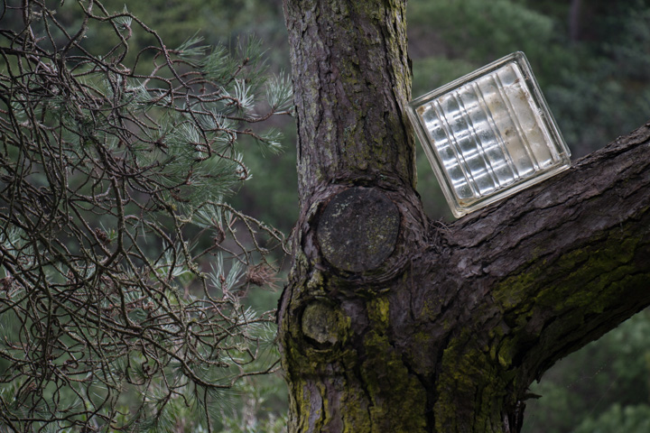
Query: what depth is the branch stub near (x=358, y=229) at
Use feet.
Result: 4.1 feet
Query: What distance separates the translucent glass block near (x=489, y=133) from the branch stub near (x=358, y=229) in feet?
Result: 0.8 feet
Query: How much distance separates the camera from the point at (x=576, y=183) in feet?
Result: 4.1 feet
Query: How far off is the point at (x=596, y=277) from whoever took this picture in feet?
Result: 3.9 feet
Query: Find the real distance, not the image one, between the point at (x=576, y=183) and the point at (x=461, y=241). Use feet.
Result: 0.6 feet
